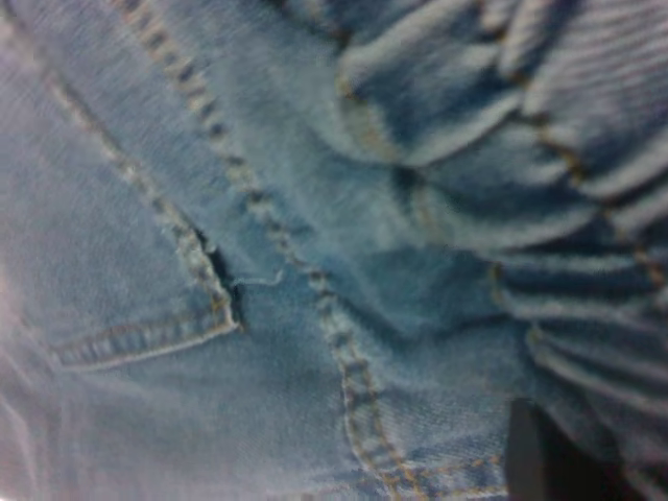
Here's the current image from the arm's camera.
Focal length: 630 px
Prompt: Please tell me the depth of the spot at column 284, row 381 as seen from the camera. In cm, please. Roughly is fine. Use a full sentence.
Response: The distance between the lens and the spot at column 284, row 381 is 17 cm.

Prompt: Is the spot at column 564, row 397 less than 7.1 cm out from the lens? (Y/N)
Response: N

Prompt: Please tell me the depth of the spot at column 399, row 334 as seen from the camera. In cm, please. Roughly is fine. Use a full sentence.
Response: Relative to the camera, the spot at column 399, row 334 sits at a depth of 14 cm.

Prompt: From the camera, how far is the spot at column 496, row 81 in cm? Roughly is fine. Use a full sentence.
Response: From the lens, the spot at column 496, row 81 is about 11 cm away.

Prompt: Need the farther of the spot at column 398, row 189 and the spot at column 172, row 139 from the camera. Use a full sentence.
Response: Of the spot at column 398, row 189 and the spot at column 172, row 139, the one sitting further away is the spot at column 172, row 139.

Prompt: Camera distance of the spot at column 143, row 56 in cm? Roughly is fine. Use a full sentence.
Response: The spot at column 143, row 56 sits 15 cm from the camera.

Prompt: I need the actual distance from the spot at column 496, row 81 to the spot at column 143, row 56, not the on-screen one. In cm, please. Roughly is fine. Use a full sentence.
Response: The vector from the spot at column 496, row 81 to the spot at column 143, row 56 has a length of 9 cm.

